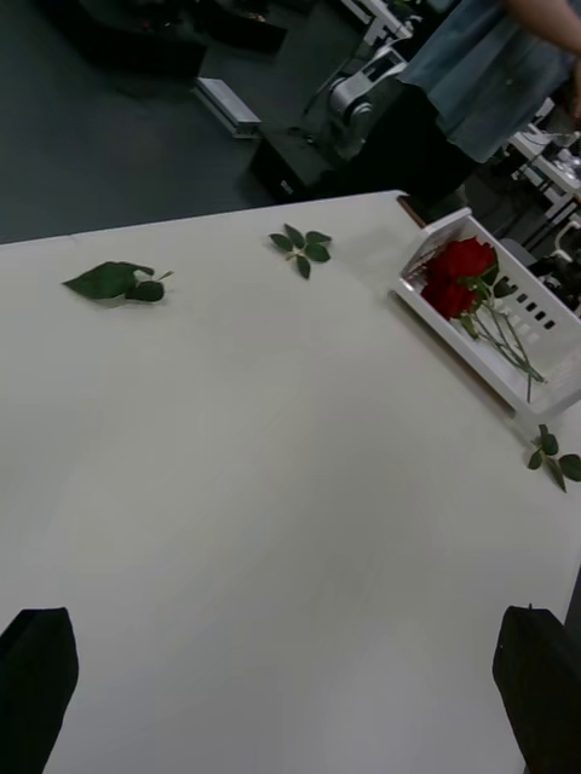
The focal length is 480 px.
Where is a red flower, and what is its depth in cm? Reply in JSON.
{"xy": [444, 288], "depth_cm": 79.7}
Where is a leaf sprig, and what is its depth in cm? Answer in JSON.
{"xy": [109, 278], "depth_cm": 51.5}
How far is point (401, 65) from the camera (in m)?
1.966
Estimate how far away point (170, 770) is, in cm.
31.8
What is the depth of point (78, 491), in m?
0.392
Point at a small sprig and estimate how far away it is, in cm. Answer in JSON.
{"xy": [295, 246], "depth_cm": 76.9}
